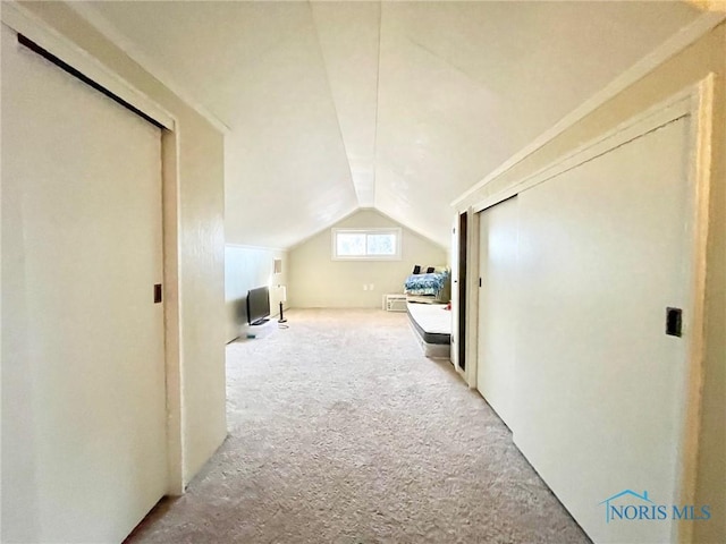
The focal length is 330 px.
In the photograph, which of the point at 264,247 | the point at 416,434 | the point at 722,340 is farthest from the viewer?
the point at 264,247

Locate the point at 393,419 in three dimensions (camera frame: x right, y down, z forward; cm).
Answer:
(21, 104, 235)

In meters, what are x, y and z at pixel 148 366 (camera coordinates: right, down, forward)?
(-0.93, 0.41, 1.45)

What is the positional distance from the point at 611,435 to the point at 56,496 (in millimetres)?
1837

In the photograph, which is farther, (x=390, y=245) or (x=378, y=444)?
(x=390, y=245)

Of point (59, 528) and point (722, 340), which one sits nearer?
point (722, 340)

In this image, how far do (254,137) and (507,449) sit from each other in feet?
8.48

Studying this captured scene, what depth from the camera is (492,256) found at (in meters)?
2.54

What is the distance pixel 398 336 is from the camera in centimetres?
497

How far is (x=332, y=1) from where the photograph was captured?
133 centimetres

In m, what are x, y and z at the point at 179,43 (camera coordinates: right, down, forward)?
(-0.71, -0.89, 1.30)

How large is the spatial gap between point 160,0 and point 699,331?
73.8 inches

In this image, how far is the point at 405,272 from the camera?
7.75m

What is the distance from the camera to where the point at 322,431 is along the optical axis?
7.20 feet

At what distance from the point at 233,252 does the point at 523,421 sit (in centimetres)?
420

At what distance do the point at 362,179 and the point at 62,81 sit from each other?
385cm

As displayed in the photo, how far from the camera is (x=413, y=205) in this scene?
193 inches

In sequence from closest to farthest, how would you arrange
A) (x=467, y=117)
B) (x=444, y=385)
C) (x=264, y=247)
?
1. (x=467, y=117)
2. (x=444, y=385)
3. (x=264, y=247)

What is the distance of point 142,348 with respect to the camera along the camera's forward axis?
1.42m

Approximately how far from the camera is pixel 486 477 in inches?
67.7

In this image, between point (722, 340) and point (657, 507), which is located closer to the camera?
point (722, 340)

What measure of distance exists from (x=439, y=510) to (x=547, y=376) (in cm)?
80

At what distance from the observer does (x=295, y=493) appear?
1.60 m
